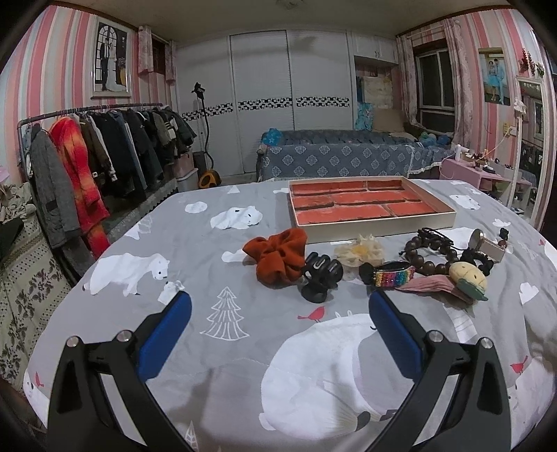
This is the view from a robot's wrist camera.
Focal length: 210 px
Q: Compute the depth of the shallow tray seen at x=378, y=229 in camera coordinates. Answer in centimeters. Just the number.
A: 33.1
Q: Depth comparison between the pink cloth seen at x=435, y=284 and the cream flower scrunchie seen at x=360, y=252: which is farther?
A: cream flower scrunchie
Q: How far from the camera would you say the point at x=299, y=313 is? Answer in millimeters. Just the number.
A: 222
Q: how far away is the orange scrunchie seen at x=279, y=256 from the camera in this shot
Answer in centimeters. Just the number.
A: 25.4
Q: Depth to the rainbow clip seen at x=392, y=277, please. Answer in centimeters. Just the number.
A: 22.5
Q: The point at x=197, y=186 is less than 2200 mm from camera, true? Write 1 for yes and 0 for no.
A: 0
